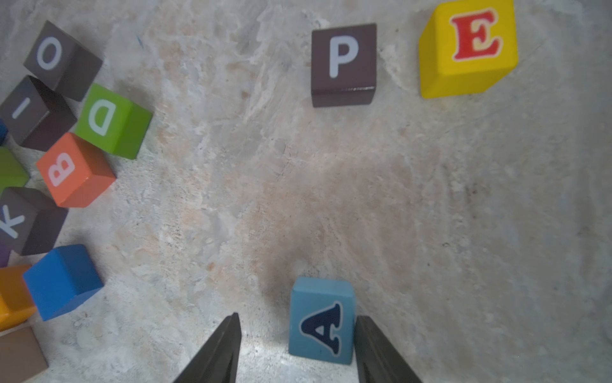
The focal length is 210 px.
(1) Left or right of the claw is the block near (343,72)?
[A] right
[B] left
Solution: A
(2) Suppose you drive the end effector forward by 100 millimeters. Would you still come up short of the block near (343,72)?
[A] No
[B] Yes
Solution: A
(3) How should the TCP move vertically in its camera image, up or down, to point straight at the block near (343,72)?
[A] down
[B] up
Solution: B
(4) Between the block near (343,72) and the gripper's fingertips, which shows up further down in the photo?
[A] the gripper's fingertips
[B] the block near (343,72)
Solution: A
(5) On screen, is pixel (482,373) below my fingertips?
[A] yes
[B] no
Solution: A
